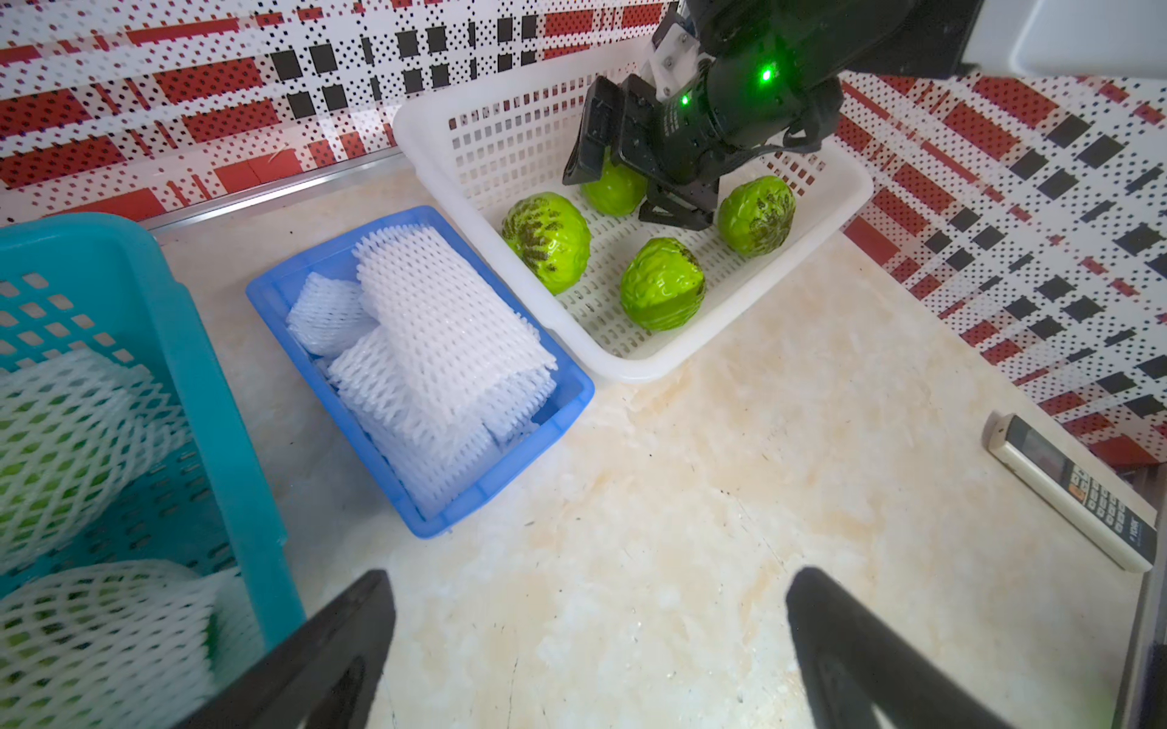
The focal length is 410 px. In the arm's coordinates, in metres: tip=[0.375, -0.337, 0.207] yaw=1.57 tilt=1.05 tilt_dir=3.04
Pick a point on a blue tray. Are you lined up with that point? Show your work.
Blue tray: pixel (441, 518)
Spot straight below the gripper: (535, 624)
Error right in the image ≈ -0.056 m
Error up in the image ≈ 0.043 m
Image right, in the arm's axes = (cos(yaw), sin(yaw)) = (cos(1.57), sin(1.57)) = (0.001, 1.000)
Image up, in the arm's axes = (-sin(yaw), cos(yaw)) = (-1.000, 0.001)
Move = error right × image right + error up × image up = -0.056 × (0.001, 1.000) + 0.043 × (-1.000, 0.001) = (-0.043, -0.056) m
New position = tip + move = (0.375, -0.337) + (-0.043, -0.056) = (0.332, -0.393) m
Length of the move = √((-0.043)² + (-0.056)²) = 0.071 m
Lined up (within 0.02 m)? 0.071 ≥ 0.02, so no
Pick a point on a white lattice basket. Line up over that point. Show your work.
White lattice basket: pixel (625, 365)
Spot straight below the gripper: (535, 624)
Error right in the image ≈ 0.035 m
Error up in the image ≈ 0.113 m
Image right, in the arm's axes = (cos(yaw), sin(yaw)) = (cos(1.57), sin(1.57)) = (0.001, 1.000)
Image up, in the arm's axes = (-sin(yaw), cos(yaw)) = (-1.000, 0.001)
Move = error right × image right + error up × image up = 0.035 × (0.001, 1.000) + 0.113 × (-1.000, 0.001) = (-0.113, 0.035) m
New position = tip + move = (0.375, -0.337) + (-0.113, 0.035) = (0.262, -0.302) m
Length of the move = √((-0.113)² + 0.035²) = 0.118 m
Lined up already (within 0.02 m)? 0.118 ≥ 0.02, so no
